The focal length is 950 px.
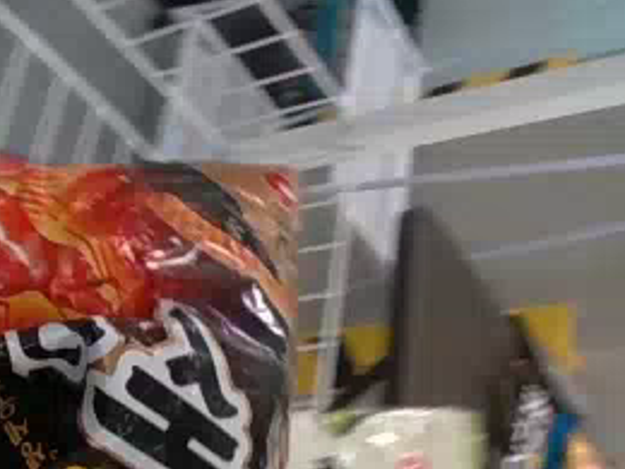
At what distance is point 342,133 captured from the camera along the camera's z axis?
46.6cm

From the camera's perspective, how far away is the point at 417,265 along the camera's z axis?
1.278 m

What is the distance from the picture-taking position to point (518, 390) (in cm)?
146.0

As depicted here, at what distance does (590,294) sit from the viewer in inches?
69.21

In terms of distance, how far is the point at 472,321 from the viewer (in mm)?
1420

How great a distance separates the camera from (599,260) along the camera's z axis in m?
1.767

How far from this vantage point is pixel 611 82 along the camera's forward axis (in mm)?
402

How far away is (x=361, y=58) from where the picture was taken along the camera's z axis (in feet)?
6.304

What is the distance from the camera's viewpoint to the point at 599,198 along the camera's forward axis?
1.818 m
